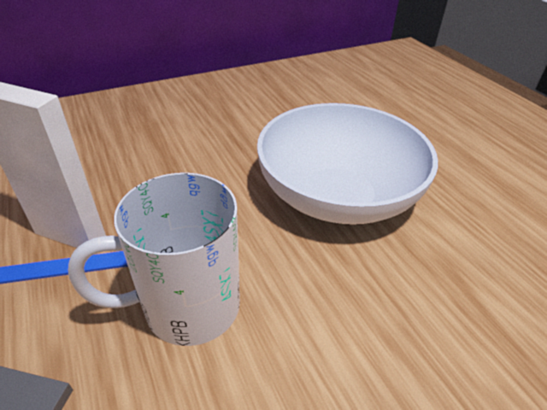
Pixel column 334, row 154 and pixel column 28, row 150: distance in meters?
0.308
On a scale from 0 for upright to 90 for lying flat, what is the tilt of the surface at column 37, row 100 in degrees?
89
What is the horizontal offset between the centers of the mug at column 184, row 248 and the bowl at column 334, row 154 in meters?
0.200
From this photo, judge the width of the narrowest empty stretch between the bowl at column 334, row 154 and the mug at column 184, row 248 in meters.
0.072
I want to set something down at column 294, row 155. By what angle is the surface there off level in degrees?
37
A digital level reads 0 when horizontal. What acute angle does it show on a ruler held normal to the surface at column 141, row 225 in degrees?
0
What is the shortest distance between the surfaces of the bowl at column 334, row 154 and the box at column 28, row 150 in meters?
0.152
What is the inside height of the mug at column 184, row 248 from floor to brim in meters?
0.099
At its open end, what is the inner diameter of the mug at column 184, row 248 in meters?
0.077
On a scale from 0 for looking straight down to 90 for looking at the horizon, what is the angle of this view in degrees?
48
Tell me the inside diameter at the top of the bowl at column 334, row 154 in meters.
0.167
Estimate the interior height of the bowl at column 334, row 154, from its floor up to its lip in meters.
0.056
